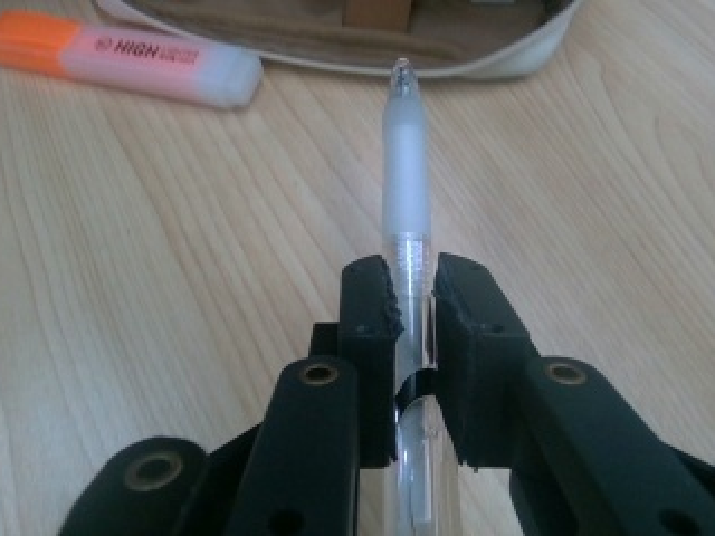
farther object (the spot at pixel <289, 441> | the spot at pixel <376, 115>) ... spot at pixel <376, 115>
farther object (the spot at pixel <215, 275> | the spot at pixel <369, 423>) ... spot at pixel <215, 275>
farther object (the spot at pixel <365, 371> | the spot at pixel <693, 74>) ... spot at pixel <693, 74>
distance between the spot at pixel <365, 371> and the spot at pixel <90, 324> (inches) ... 4.9
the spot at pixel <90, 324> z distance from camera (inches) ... 6.3
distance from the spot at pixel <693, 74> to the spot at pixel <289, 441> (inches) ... 8.3
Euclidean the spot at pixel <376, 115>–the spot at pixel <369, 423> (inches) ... 5.5
